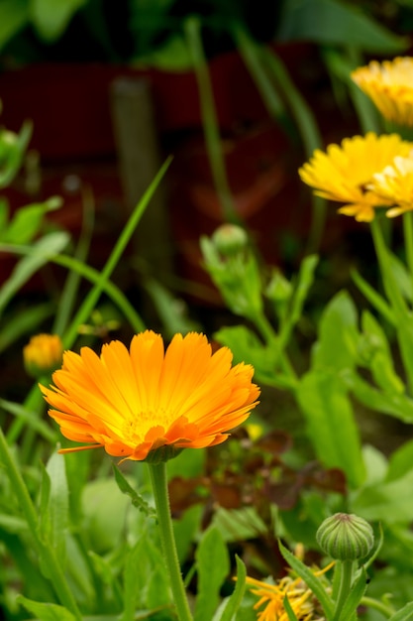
Between the green leaf seen at (332,424) and the green seed pod seen at (346,537), the distance is 9 inches.
Of the green seed pod seen at (346,537) and the green leaf seen at (332,424), the camera is closer to the green seed pod.
From the lens, the green stem seen at (169,539) is about 17 inches away.
The maximum extent of the orange calendula flower seen at (152,396) is roughly 2 inches.
